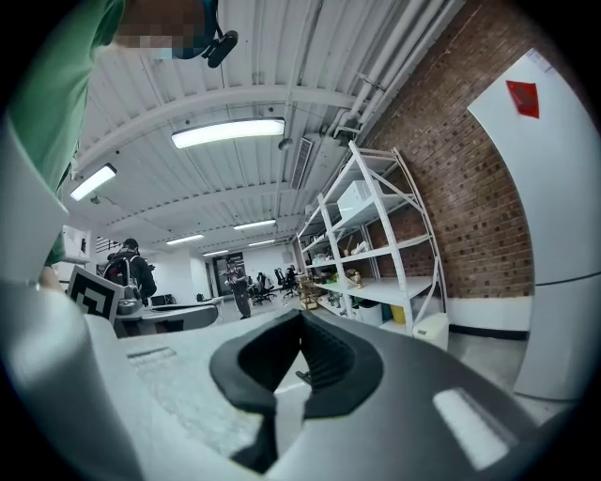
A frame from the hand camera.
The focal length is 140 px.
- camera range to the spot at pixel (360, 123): 56.8 in
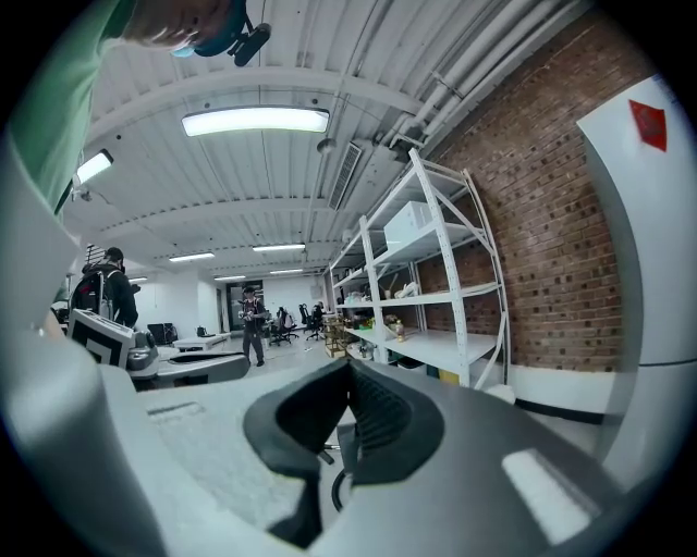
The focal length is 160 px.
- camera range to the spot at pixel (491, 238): 38.5 in
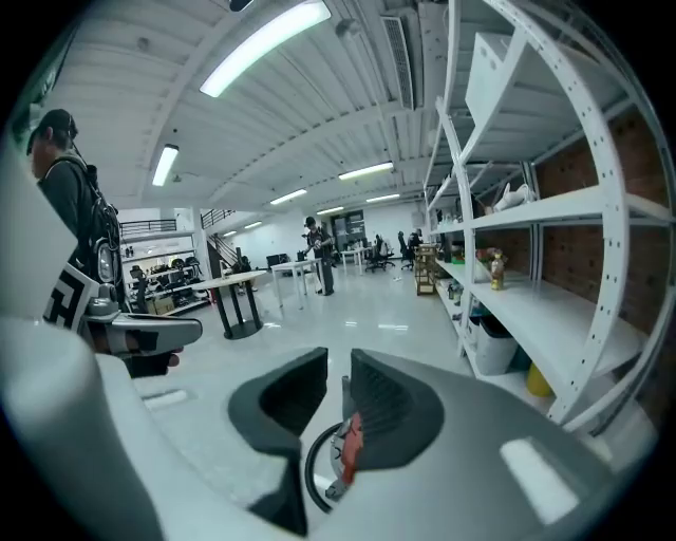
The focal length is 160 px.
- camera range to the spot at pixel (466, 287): 37.2 in
